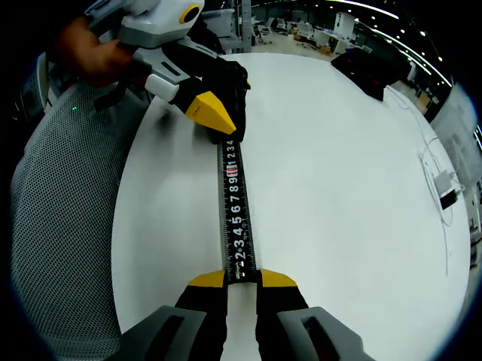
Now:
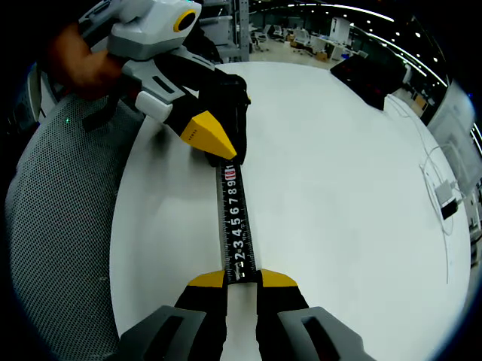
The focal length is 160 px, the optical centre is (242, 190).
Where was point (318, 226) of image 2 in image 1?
[315, 202]
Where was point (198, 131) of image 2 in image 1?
[201, 107]
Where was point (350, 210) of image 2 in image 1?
[346, 190]
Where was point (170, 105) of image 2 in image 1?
[177, 86]
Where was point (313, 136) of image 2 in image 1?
[311, 121]
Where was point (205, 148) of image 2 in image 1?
[208, 124]
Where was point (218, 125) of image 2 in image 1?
[219, 103]
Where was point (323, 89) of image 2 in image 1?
[323, 80]
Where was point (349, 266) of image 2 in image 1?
[346, 244]
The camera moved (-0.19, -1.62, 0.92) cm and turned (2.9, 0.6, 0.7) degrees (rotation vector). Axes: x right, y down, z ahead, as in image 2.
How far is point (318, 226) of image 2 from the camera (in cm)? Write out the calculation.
Match in image 1: (315, 202)
Lens distortion: too large to triangulate
Depth: about 14.0 cm
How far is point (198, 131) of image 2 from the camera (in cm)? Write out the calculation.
Match in image 1: (201, 107)
Lens distortion: too large to triangulate
Depth: about 12.6 cm
